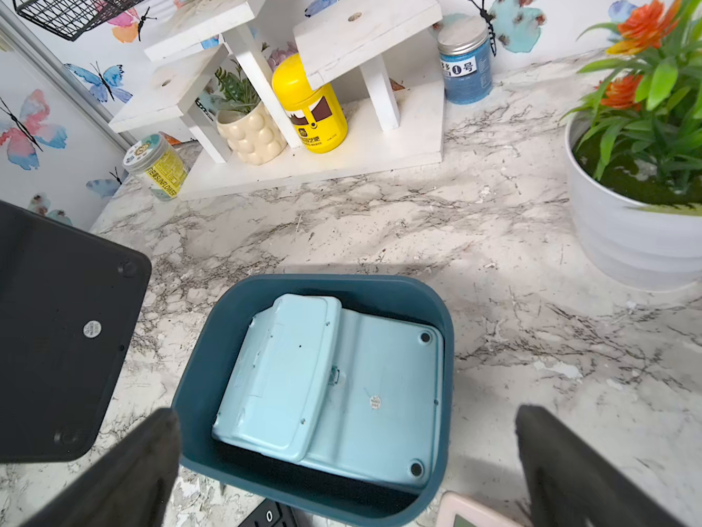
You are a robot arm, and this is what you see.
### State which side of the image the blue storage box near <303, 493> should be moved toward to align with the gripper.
Right.

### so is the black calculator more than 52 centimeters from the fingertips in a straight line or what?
No.

